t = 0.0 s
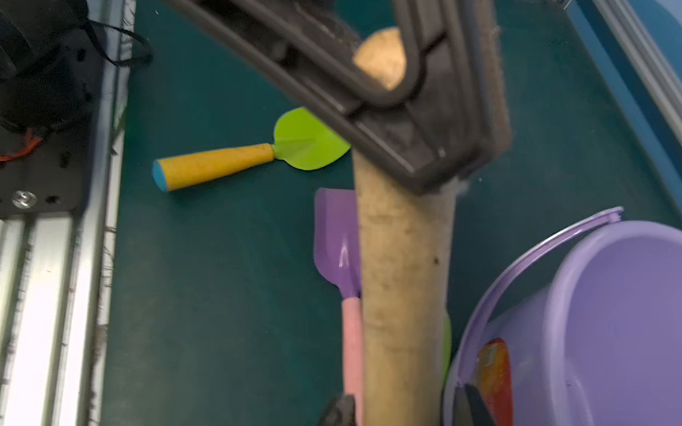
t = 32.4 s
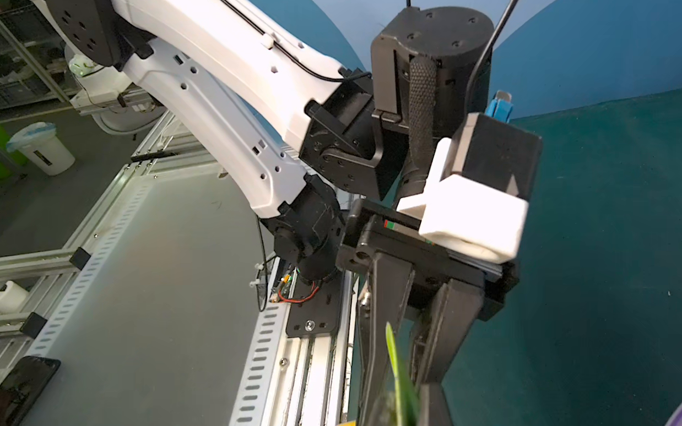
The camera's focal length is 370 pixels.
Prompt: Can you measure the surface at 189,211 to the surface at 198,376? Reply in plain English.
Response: Measured point to point, the surface at 189,211 and the surface at 198,376 are 347 mm apart.

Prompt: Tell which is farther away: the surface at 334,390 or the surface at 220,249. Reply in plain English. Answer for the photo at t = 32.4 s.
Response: Between the surface at 334,390 and the surface at 220,249, the one lying at greater depth is the surface at 220,249.

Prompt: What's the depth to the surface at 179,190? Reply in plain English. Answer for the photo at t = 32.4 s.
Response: The distance from the camera to the surface at 179,190 is 841 mm.

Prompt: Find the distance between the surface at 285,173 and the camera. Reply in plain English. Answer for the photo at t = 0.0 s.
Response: The photo places the surface at 285,173 at a depth of 389 mm.

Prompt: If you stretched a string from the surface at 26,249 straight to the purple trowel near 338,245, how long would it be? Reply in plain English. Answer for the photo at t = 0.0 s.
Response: The surface at 26,249 and the purple trowel near 338,245 sit about 241 mm from each other.

